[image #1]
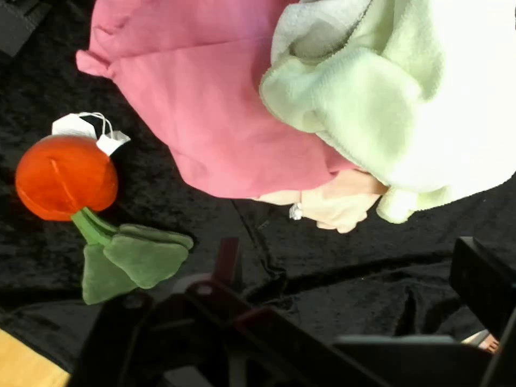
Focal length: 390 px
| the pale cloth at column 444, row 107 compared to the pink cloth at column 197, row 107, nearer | pale cloth |
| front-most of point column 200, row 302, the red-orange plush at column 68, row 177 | point column 200, row 302 |
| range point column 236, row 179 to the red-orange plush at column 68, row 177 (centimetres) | 14.0 |
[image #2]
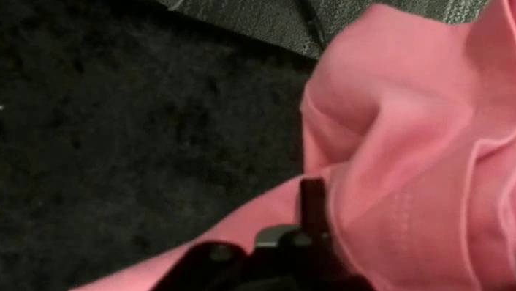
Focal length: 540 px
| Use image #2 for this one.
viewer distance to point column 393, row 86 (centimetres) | 14.9 |
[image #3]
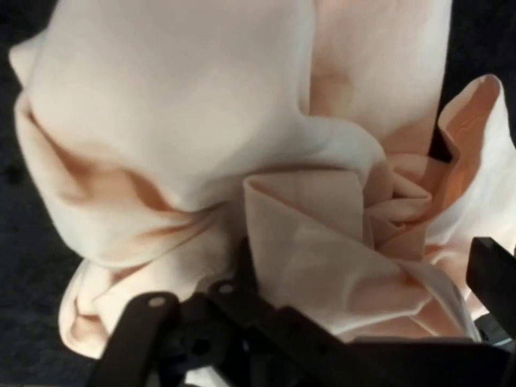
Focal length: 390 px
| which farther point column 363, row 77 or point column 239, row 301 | point column 363, row 77 |
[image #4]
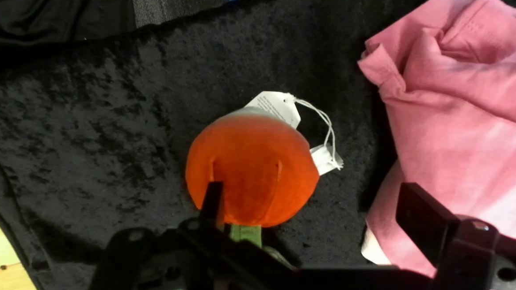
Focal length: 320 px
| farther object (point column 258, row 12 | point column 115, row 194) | point column 115, row 194 |
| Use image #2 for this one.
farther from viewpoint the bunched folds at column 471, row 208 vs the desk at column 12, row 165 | desk |
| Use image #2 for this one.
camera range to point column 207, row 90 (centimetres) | 18.4 |
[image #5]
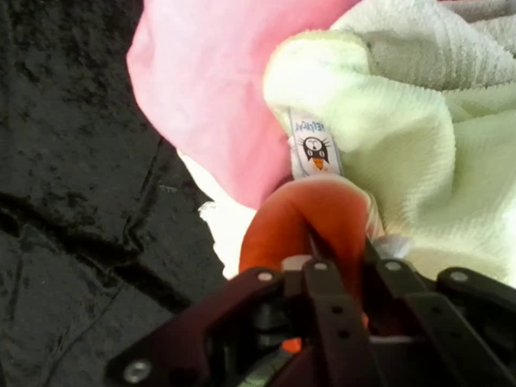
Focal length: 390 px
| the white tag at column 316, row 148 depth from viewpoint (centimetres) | 19.0 |
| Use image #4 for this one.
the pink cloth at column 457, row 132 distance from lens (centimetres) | 17.9 |
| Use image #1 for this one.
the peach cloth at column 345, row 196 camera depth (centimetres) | 36.4 |
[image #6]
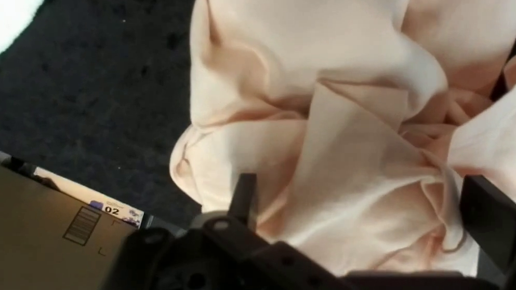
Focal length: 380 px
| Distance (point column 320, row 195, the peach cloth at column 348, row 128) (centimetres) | 3.1 |
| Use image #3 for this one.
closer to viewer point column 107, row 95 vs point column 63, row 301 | point column 107, row 95 |
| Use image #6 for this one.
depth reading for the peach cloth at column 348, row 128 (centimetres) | 15.5 |
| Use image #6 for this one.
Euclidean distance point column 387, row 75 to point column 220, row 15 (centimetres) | 7.5 |
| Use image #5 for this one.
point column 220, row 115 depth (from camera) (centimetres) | 21.4 |
